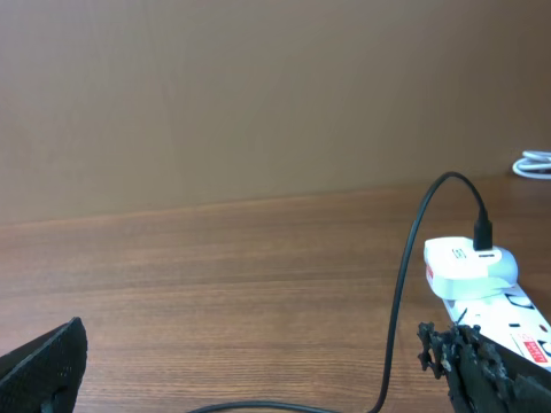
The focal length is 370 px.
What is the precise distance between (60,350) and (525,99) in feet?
2.144

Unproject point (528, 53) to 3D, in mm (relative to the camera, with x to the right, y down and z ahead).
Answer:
(353, -214, 523)

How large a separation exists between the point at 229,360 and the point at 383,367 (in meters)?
0.133

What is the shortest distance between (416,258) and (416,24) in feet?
1.061

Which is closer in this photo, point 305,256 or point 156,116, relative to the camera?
point 305,256

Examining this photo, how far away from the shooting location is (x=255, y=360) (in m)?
0.328

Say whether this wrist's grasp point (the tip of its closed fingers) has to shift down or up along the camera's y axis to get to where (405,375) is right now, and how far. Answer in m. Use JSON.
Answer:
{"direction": "down", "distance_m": 0.099}

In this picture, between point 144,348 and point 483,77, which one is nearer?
point 144,348

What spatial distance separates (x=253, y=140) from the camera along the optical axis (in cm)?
60.2

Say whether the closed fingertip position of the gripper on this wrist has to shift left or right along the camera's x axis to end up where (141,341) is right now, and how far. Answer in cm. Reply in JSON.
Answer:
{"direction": "left", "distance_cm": 13.1}

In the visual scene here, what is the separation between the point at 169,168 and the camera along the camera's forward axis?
0.632 meters

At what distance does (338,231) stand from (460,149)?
25.3cm

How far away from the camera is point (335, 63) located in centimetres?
54.3

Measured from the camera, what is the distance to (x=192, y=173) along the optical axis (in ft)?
2.082

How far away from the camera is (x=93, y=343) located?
1.226ft

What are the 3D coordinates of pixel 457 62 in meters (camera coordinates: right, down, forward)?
(0.259, -0.205, 0.533)

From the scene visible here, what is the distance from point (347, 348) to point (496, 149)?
17.21 inches

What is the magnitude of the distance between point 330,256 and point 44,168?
1.742ft

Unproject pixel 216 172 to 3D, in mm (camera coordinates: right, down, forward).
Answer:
(-100, -57, 630)

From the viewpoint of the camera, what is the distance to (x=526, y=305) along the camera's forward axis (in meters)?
0.313

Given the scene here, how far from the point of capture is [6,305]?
45.9 centimetres

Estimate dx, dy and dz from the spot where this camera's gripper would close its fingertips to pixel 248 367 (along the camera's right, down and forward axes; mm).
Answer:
(-21, 105, 227)

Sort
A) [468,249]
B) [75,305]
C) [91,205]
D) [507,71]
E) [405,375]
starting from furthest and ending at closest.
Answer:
1. [91,205]
2. [507,71]
3. [75,305]
4. [468,249]
5. [405,375]

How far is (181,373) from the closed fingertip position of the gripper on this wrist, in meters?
0.269

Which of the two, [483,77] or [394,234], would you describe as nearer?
[394,234]

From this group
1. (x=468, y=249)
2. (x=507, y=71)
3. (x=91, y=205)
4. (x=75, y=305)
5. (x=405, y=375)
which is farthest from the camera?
(x=91, y=205)

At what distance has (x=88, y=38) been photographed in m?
0.546
